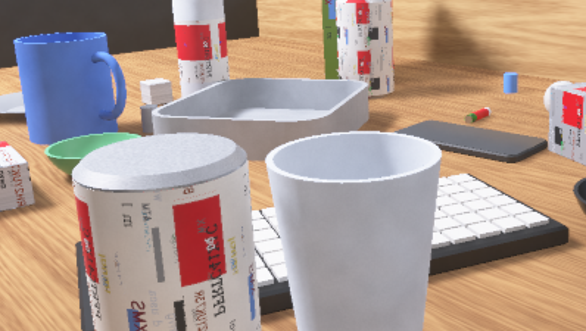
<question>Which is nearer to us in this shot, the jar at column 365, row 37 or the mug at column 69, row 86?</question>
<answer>The mug</answer>
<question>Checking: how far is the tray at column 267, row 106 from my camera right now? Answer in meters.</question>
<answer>0.898 meters</answer>
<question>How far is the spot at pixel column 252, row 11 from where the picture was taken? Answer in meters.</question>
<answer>1.596 meters</answer>
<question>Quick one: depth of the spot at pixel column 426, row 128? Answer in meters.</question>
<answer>0.740 meters</answer>
